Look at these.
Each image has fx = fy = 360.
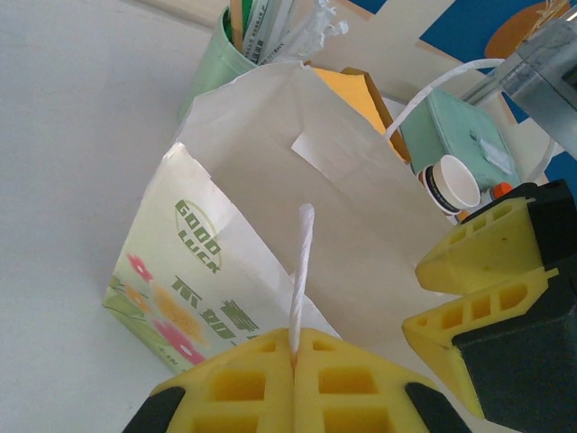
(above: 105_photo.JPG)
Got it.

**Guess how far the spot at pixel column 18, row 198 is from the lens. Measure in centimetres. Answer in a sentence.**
Its depth is about 33.5 cm.

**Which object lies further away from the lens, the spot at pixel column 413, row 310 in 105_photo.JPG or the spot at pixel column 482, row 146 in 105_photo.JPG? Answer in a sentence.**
The spot at pixel column 482, row 146 in 105_photo.JPG is deeper.

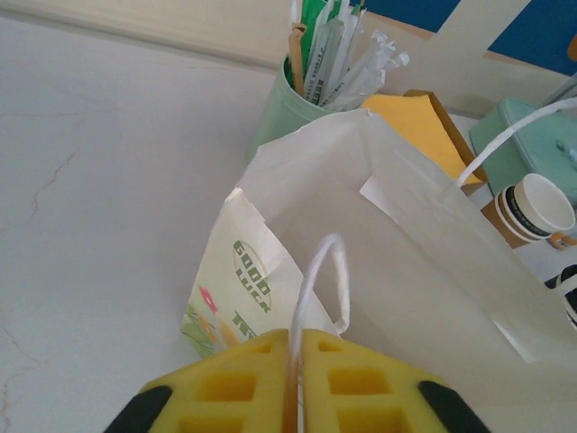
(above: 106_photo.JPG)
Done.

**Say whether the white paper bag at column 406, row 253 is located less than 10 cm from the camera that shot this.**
No.

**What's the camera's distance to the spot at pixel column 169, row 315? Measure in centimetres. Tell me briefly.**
Looks like 36.4 cm.

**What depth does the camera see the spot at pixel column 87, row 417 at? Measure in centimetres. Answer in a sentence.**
It's 30.1 cm away.

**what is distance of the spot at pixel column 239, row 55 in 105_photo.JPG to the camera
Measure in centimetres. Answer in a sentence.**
It's roughly 35.5 cm from the lens.

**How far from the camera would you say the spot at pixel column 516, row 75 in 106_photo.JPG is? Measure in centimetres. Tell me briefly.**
Around 74.8 cm.

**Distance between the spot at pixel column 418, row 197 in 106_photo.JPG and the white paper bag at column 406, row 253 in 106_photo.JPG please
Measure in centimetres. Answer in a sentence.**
That's roughly 4.9 cm.

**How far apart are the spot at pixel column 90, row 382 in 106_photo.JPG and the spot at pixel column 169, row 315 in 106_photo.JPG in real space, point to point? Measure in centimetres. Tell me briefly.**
Roughly 8.7 cm.

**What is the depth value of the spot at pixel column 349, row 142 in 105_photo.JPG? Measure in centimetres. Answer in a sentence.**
It's about 22.2 cm away.

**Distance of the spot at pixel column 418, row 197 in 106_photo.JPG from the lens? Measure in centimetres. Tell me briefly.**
Roughly 21.8 cm.

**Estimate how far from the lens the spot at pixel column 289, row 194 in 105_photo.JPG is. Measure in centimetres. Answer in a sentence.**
It's 27.1 cm away.

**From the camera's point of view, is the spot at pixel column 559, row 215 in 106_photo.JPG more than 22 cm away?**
Yes.

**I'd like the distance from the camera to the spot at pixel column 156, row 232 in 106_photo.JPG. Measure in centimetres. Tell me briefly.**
Estimated at 40.4 cm.

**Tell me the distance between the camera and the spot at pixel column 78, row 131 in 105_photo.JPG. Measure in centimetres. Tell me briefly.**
Approximately 39.6 cm.

